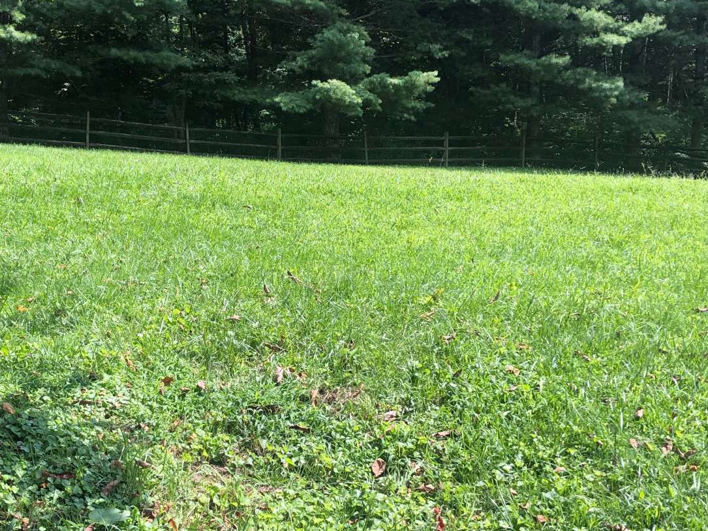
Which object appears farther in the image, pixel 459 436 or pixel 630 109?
pixel 630 109

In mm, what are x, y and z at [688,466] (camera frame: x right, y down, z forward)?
(1450, 879, 3423)

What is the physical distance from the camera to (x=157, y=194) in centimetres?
892

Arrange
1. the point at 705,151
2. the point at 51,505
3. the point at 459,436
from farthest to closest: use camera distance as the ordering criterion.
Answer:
the point at 705,151
the point at 459,436
the point at 51,505

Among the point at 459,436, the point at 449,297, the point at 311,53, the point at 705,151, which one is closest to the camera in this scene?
the point at 459,436

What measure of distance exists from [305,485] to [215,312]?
1.91 metres

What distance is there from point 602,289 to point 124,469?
3.88 meters

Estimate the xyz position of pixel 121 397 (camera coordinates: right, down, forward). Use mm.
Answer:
(-1184, 673, 3873)

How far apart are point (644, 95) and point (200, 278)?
83.6ft

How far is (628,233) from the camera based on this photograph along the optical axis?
7.90 meters

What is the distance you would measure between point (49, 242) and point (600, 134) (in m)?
26.4

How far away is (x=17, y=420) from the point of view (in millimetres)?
3545

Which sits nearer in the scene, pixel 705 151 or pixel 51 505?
pixel 51 505

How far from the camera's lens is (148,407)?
379 cm

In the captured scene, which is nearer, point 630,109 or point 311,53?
point 311,53

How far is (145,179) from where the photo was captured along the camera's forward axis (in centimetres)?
1008

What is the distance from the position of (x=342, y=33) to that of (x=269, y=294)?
1904 cm

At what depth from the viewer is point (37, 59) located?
22.4 m

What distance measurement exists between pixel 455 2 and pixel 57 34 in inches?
520

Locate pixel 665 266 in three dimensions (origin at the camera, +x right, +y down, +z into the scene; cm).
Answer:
(257, 2, 659)

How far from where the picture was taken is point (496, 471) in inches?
134

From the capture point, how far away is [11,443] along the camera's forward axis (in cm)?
335

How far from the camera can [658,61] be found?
3225 centimetres
